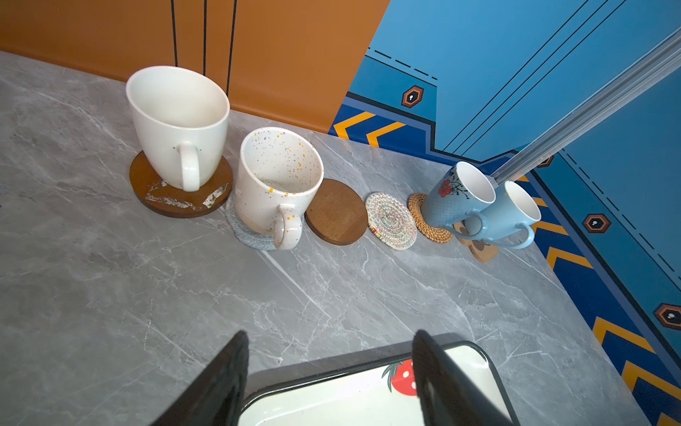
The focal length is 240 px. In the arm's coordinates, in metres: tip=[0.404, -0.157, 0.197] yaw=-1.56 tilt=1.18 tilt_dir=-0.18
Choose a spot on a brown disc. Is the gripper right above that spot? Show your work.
Brown disc: pixel (337, 218)
Where the gripper would land: (247, 386)
Gap right in the picture ≈ 0.087 m
Gap up in the picture ≈ 0.197 m
Picture right, in the arm's axes = (cos(yaw), sin(yaw)) = (cos(-1.56), sin(-1.56)) = (0.011, -1.000)
Picture up, in the arm's axes = (-sin(yaw), cos(yaw)) = (1.000, 0.011)
Move = gap right · picture right + gap up · picture up = 0.087 · (0.011, -1.000) + 0.197 · (1.000, 0.011) = (0.198, -0.085) m
Goal = tip + move = (0.404, -0.157) + (0.198, -0.085) = (0.602, -0.242) m
Length of the move = √(0.198² + (-0.085)²) = 0.215 m
Lined up (within 0.02 m)? 0.215 ≥ 0.02, so no
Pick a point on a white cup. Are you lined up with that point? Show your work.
White cup: pixel (178, 102)
Where the gripper would land: (247, 386)
Gap right in the picture ≈ -0.135 m
Gap up in the picture ≈ 0.225 m
Picture right, in the arm's axes = (cos(yaw), sin(yaw)) = (cos(-1.56), sin(-1.56)) = (0.011, -1.000)
Picture up, in the arm's axes = (-sin(yaw), cos(yaw)) = (1.000, 0.011)
Move = gap right · picture right + gap up · picture up = -0.135 · (0.011, -1.000) + 0.225 · (1.000, 0.011) = (0.224, 0.137) m
Goal = tip + move = (0.404, -0.157) + (0.224, 0.137) = (0.628, -0.020) m
Length of the move = √(0.224² + 0.137²) = 0.263 m
Lined up (within 0.02 m)? 0.263 ≥ 0.02, so no
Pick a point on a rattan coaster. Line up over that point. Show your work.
Rattan coaster: pixel (391, 220)
Where the gripper would land: (247, 386)
Gap right in the picture ≈ 0.194 m
Gap up in the picture ≈ 0.225 m
Picture right, in the arm's axes = (cos(yaw), sin(yaw)) = (cos(-1.56), sin(-1.56)) = (0.011, -1.000)
Picture up, in the arm's axes = (-sin(yaw), cos(yaw)) = (1.000, 0.011)
Move = gap right · picture right + gap up · picture up = 0.194 · (0.011, -1.000) + 0.225 · (1.000, 0.011) = (0.227, -0.192) m
Goal = tip + move = (0.404, -0.157) + (0.227, -0.192) = (0.631, -0.349) m
Length of the move = √(0.227² + (-0.192)²) = 0.297 m
Lined up before moving (within 0.02 m)? 0.297 ≥ 0.02, so no
